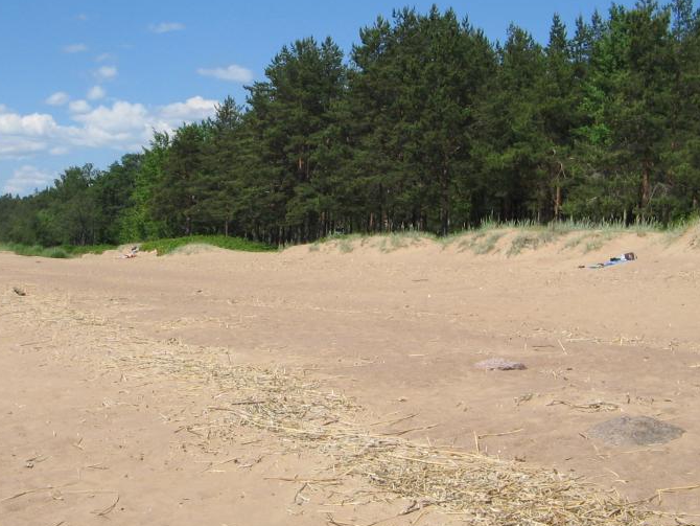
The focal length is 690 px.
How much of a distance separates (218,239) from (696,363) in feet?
120

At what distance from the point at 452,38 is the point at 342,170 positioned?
8.62 metres

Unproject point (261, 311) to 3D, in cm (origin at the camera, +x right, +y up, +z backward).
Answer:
(-176, -95, -1361)

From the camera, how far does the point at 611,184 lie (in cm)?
2961

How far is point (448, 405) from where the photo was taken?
262 inches

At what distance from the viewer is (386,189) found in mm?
36995

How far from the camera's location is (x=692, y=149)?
25964 mm

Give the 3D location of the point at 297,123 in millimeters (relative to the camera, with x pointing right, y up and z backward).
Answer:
(-3058, 8042, -39272)

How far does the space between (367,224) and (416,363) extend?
38099mm

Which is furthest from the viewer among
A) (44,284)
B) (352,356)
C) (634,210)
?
(634,210)

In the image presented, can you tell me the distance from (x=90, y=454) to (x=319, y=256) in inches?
1042

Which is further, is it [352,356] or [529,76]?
[529,76]

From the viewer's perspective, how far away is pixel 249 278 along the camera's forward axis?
2310 cm

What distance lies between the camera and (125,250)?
52.3 meters

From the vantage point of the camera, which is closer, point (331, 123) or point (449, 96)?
point (449, 96)

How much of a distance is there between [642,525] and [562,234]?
18103mm

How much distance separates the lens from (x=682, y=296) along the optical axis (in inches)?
509

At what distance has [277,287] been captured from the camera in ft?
64.2

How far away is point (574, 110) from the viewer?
113 feet

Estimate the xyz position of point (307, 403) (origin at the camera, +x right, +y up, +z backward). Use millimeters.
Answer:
(-418, -1370, -6760)

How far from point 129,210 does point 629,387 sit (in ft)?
251

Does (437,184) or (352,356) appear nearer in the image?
(352,356)

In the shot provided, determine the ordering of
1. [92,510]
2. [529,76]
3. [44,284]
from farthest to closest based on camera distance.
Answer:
1. [529,76]
2. [44,284]
3. [92,510]
